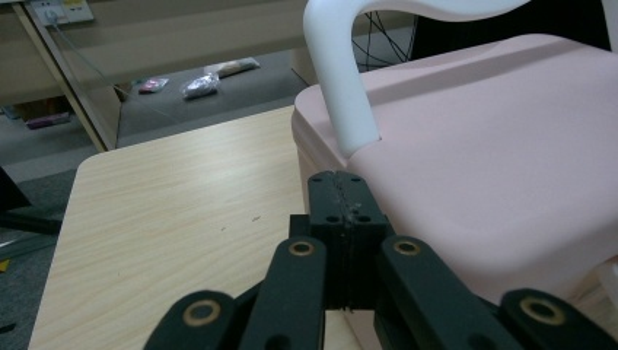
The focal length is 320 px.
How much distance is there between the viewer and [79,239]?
31.0 cm

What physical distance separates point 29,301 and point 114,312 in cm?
105.8

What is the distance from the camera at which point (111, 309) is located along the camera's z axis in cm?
25.2

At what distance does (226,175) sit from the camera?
37.3cm

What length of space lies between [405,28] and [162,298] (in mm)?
1893

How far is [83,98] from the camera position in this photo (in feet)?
4.623

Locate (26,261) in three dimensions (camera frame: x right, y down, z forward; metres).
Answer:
(-0.981, 0.301, 1.093)

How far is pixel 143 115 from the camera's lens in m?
1.858

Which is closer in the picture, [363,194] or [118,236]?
[363,194]

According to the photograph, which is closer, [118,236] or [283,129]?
[118,236]

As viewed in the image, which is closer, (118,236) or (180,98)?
(118,236)

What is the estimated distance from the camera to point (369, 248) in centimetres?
8.0

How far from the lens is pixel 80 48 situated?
1301 millimetres

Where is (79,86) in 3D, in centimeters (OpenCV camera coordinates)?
(-100.6, -38.9, 137.5)

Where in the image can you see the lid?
(494, 153)

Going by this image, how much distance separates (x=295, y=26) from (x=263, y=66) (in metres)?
0.820

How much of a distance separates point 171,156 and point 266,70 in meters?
1.986

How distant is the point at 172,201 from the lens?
1.127 feet
